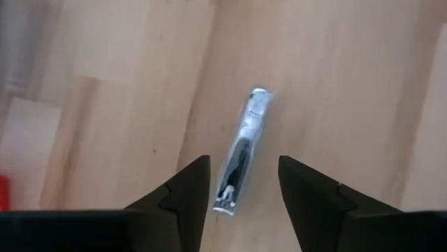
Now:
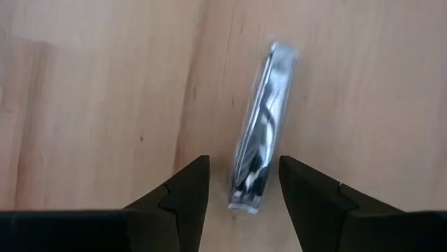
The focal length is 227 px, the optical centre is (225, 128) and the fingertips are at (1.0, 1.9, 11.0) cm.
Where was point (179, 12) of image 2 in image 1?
[187, 61]
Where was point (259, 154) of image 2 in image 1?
[238, 169]
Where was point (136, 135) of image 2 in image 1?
[150, 148]
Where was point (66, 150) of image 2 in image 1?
[99, 157]
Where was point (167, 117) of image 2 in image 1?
[174, 136]
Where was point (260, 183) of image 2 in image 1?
[235, 193]
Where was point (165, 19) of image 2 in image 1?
[177, 64]
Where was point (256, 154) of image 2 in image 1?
[235, 169]
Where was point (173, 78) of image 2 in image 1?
[179, 108]
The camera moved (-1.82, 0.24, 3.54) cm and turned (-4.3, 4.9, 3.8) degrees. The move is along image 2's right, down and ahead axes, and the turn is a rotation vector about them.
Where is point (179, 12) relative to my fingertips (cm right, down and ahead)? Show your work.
Same point in image 1: (187, 61)
Lens distortion: small
Corrected for the turn = (187, 61) rotated by (4.3, -4.9, -3.8) degrees = (160, 44)
Disparity in y = 44 - 12 = 32 px
Pixels from centre = 44 - 128 = -84 px
Depth = (focal length * move down - pixels from centre * move ahead) / disparity = (227 * 0.24 - (-84) * 3.54) / 32 = (54.48 - (-297.36)) / 32 = 351.84 / 32 = 11.0 cm
Right of the camera = (x - centre x) * depth / focal length = (179 - 225) * 11.0 / 227 = -2.2 cm
Down from the camera = (y - centre y) * depth / focal length = (12 - 128) * 11.0 / 227 = -5.6 cm
From the fingertips = (right, down, depth) - fingertips = (-2.2, -5.6, 11.0) - (1.0, 1.9, 11.0) = (-3.2, -7.5, 0.0) cm
If I closed now, would that point be between the fingertips? no
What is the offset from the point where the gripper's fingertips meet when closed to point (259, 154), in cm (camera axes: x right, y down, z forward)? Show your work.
Same point in image 1: (238, 169)
Lens distortion: small
Corrected for the turn = (238, 169) rotated by (4.3, -4.9, -3.8) degrees = (221, 151)
Disparity in x = 221 - 259 = -38 px
Pixels from centre = 221 - 225 = -4 px
Depth = (focal length * move right - pixels from centre * move ahead) / disparity = (227 * (-1.82) - (-4) * 3.54) / (-38) = (-413.14 - (-14.16)) / (-38) = -398.98 / (-38) = 10.5 cm
Right of the camera = (x - centre x) * depth / focal length = (259 - 225) * 10.5 / 227 = 1.6 cm
Down from the camera = (y - centre y) * depth / focal length = (154 - 128) * 10.5 / 227 = 1.2 cm
From the fingertips = (right, down, depth) - fingertips = (1.6, 1.2, 10.5) - (1.0, 1.9, 11.0) = (0.6, -0.7, -0.5) cm
If I closed now, would that point be between the fingertips? yes
